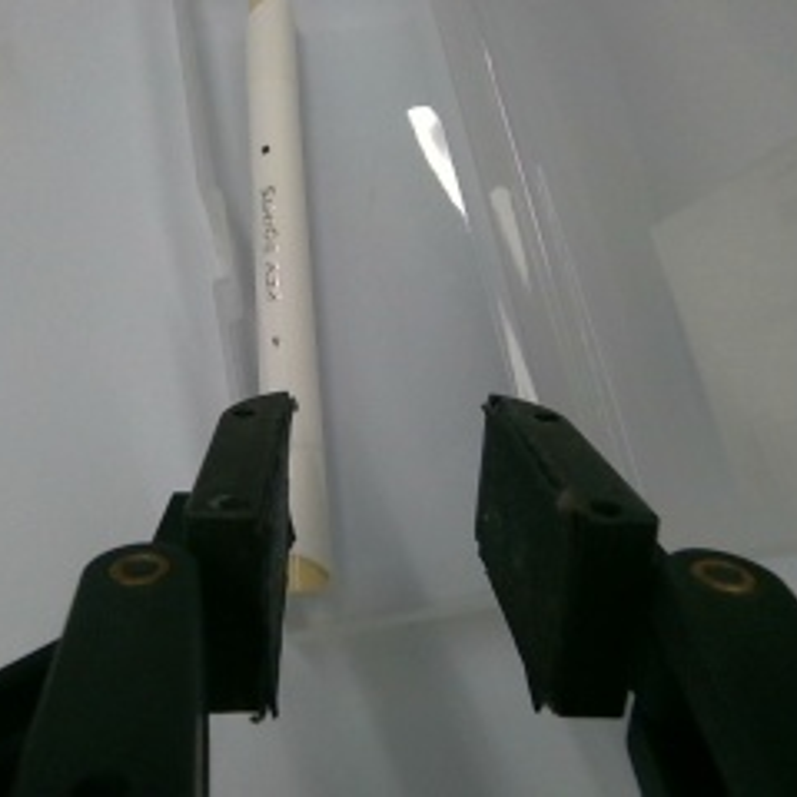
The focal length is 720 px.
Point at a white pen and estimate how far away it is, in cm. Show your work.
Position in the image: (287, 360)
Edge pixels: (256, 297), (309, 293)
Span in the image = sqrt((309 - 256)**2 + (297 - 293)**2) = 53 px
Actual span ~ 1.2 cm
Depth = focal length * actual span / span in the image = 720 * 1.2 / 53 = 16.3 cm
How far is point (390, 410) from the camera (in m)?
0.165
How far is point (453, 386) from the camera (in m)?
0.167
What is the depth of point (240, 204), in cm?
17.8
